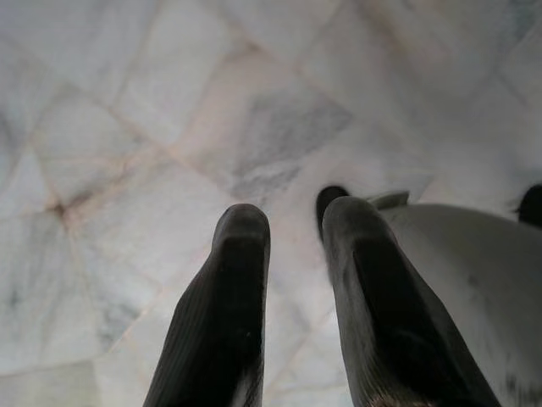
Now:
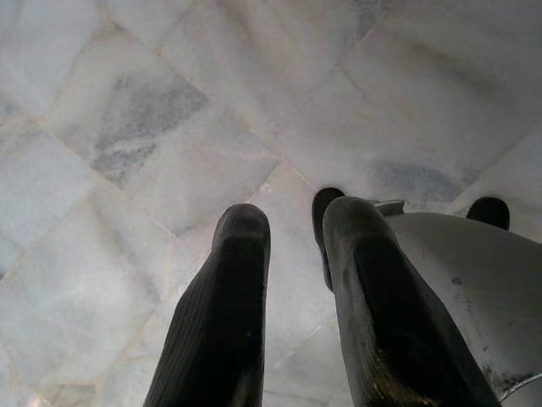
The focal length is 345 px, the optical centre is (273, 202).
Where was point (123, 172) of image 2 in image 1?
[265, 198]
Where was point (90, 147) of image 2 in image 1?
[227, 174]
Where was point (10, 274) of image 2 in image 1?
[147, 311]
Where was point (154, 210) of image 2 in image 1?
[300, 236]
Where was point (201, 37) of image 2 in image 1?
[342, 51]
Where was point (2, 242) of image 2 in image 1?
[137, 278]
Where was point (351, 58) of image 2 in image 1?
[507, 62]
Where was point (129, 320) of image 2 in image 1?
[277, 351]
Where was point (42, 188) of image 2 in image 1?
[177, 221]
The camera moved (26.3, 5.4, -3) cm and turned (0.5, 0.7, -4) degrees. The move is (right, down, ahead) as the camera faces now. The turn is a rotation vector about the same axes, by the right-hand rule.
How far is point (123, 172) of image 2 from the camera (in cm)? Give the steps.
Match in image 1: (265, 198)
Lens distortion: small
Corrected for the turn = (265, 198) rotated by (-0.5, -0.7, 4) degrees = (261, 200)
Parallax in x = 261 − 123 = 138 px
Pixels from centre = 261 − 273 = -12 px
Depth = (focal length × move right − pixels from centre × move ahead) / parallax = (345 × 26.3 − (-12) × (-3)) / 138 = (9073.5 − 36) / 138 = 9037.5 / 138 = 65.5 cm
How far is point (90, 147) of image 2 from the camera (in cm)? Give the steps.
Match in image 1: (227, 174)
Lens distortion: small
Corrected for the turn = (227, 174) rotated by (-0.5, -0.7, 4) degrees = (225, 174)
Parallax in x = 225 − 90 = 135 px
Pixels from centre = 225 − 273 = -48 px
Depth = (focal length × move right − pixels from centre × move ahead) / parallax = (345 × 26.3 − (-48) × (-3)) / 135 = (9073.5 − 144) / 135 = 8929.5 / 135 = 66.1 cm
